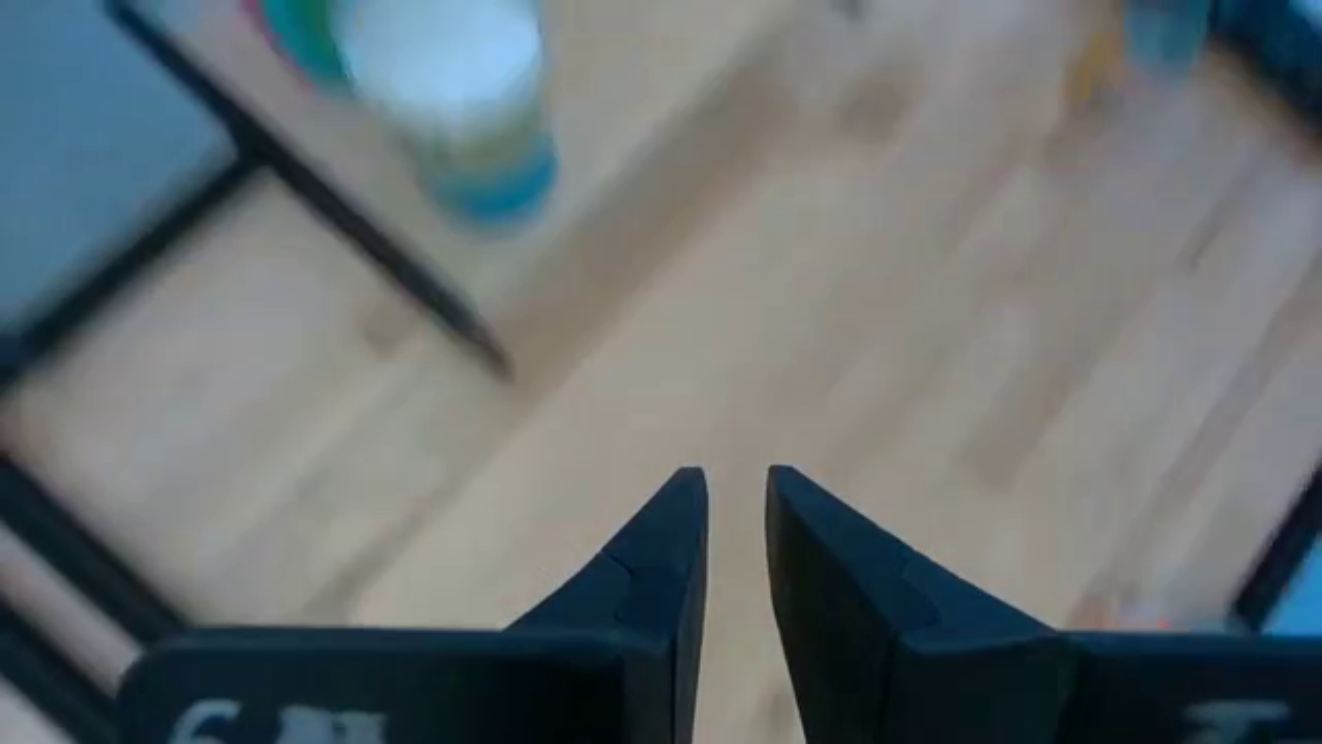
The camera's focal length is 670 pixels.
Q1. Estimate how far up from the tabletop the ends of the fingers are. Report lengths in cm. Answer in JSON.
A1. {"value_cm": 34.5}

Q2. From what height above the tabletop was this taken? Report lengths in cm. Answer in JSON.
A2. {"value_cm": 45.3}

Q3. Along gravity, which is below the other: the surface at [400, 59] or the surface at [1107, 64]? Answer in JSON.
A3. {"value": "surface at [1107, 64]"}

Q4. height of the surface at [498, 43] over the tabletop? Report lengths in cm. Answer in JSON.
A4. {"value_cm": 24.1}

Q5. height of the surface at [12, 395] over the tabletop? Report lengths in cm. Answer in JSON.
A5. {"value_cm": 0.0}

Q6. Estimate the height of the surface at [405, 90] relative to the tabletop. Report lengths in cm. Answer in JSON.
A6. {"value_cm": 24.1}

